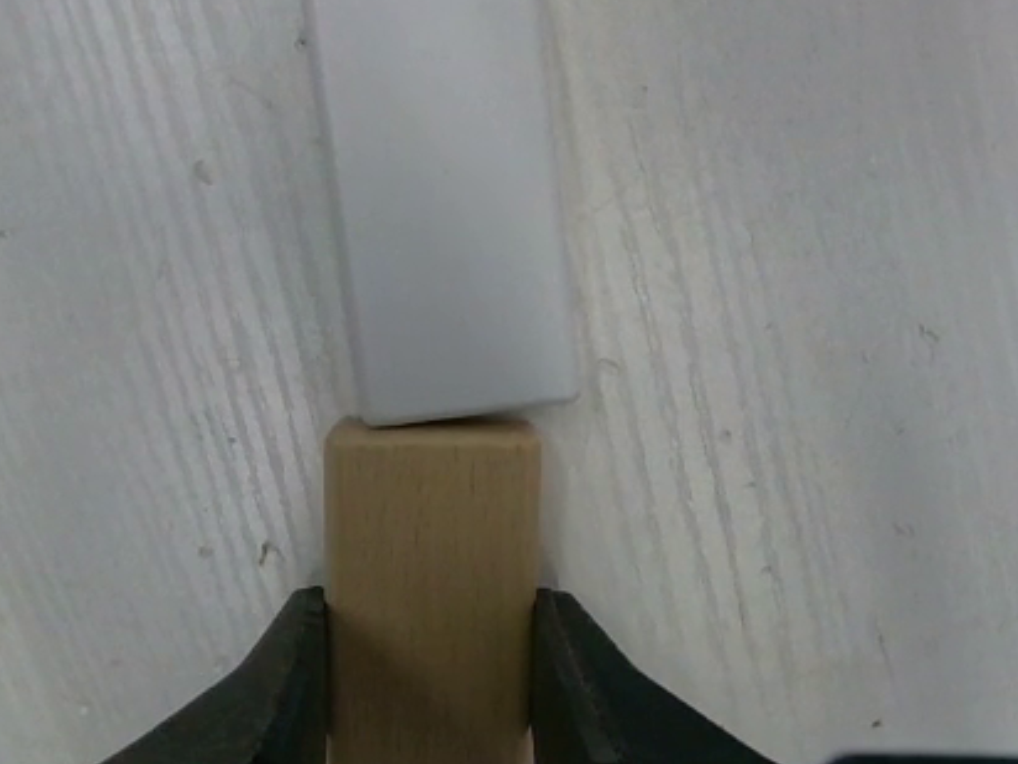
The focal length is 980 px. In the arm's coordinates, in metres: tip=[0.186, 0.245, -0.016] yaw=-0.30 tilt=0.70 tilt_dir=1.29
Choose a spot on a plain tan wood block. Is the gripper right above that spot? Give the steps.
Plain tan wood block: pixel (431, 579)
Spot straight below the gripper: (440, 587)
Error right in the picture ≈ -0.001 m
Error up in the picture ≈ 0.006 m
Picture right, in the arm's axes = (cos(yaw), sin(yaw)) = (cos(-0.30), sin(-0.30)) = (0.955, -0.296)
Picture up, in the arm's axes = (-sin(yaw), cos(yaw)) = (0.296, 0.955)
Move = error right × picture right + error up × picture up = -0.001 × (0.955, -0.296) + 0.006 × (0.296, 0.955) = (0.001, 0.006) m
Goal = tip + move = (0.186, 0.245) + (0.001, 0.006) = (0.187, 0.251) m
Distance to move = √(0.001² + 0.006²) = 0.006 m
Lined up (within 0.02 m)? 0.006 < 0.02, so yes
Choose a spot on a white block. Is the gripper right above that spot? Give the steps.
White block: pixel (443, 179)
Spot straight below the gripper: (440, 587)
Error right in the picture ≈ 0.001 m
Error up in the picture ≈ 0.059 m
Picture right, in the arm's axes = (cos(yaw), sin(yaw)) = (cos(-0.30), sin(-0.30)) = (0.955, -0.296)
Picture up, in the arm's axes = (-sin(yaw), cos(yaw)) = (0.296, 0.955)
Move = error right × picture right + error up × picture up = 0.001 × (0.955, -0.296) + 0.059 × (0.296, 0.955) = (0.018, 0.056) m
Goal = tip + move = (0.186, 0.245) + (0.018, 0.056) = (0.204, 0.301) m
Distance to move = √(0.018² + 0.056²) = 0.059 m
Lined up (within 0.02 m)? 0.059 ≥ 0.02, so no
